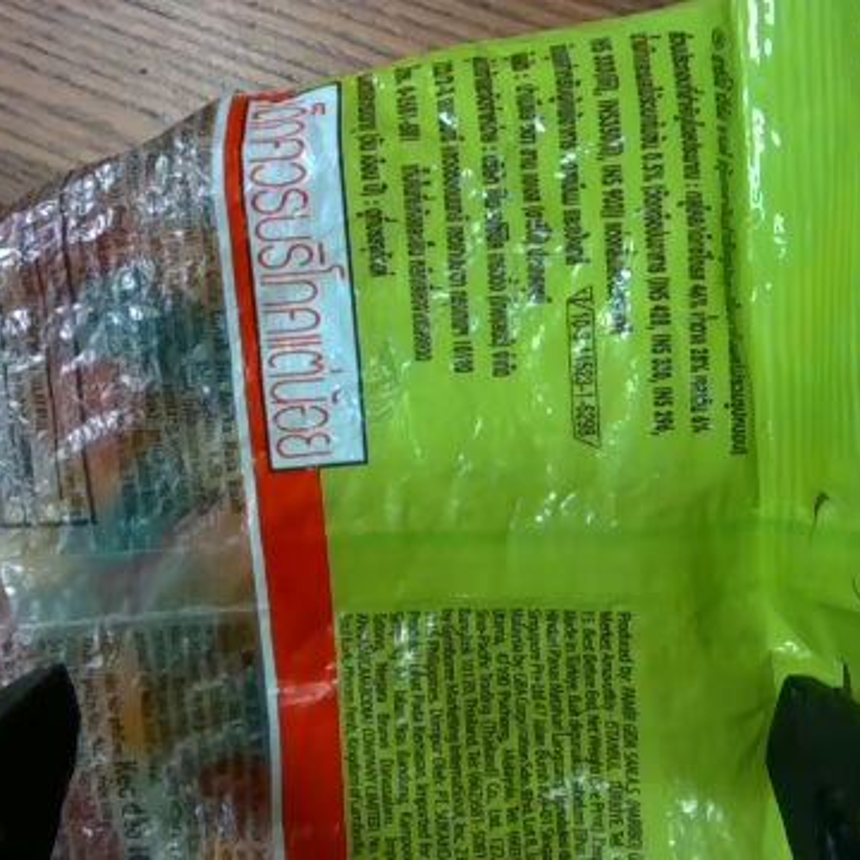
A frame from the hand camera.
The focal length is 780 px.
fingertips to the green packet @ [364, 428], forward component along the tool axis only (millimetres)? Only counting the approach direction, the green packet @ [364, 428] is forward of the fingertip plane by 10 mm.
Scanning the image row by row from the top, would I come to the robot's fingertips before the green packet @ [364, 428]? No.
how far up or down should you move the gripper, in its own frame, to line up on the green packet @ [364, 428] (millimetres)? In the end effector's frame, the vertical correction needed to align with the green packet @ [364, 428] is 33 mm up.
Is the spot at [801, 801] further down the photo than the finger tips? Yes.
